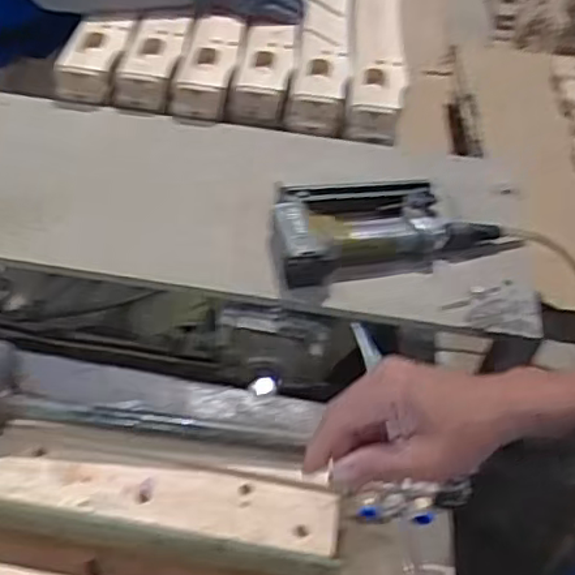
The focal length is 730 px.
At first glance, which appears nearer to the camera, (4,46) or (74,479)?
(74,479)

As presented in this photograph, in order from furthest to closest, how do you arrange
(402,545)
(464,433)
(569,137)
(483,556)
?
(483,556) > (569,137) > (402,545) > (464,433)

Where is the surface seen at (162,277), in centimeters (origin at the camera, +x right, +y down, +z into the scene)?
(-12.6, -1.1, 73.2)

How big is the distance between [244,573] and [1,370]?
0.919 feet

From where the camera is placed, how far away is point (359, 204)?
80.0cm

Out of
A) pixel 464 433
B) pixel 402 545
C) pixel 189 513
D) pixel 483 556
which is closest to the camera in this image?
pixel 464 433

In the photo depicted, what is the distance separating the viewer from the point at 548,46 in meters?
2.35

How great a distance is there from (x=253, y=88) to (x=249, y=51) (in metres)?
0.09

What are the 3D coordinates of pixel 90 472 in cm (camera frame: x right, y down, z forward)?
(-17.0, 16.0, 63.2)

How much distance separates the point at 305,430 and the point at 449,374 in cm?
19.5

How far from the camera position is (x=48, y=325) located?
0.84 m

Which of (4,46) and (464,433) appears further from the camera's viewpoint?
(4,46)

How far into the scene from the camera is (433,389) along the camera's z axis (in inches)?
19.53

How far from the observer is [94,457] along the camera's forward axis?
641 mm

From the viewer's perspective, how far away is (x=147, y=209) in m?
0.78

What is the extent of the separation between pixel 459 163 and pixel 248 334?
354 mm

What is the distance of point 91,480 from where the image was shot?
24.71 inches

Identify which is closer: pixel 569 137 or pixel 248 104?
pixel 248 104

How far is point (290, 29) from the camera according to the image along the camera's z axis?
39.07 inches

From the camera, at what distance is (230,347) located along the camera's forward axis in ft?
2.42

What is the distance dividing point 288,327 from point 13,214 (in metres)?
0.32

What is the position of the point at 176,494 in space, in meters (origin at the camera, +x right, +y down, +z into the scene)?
(-0.094, 0.176, 0.625)

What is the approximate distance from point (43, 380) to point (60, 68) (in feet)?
1.39
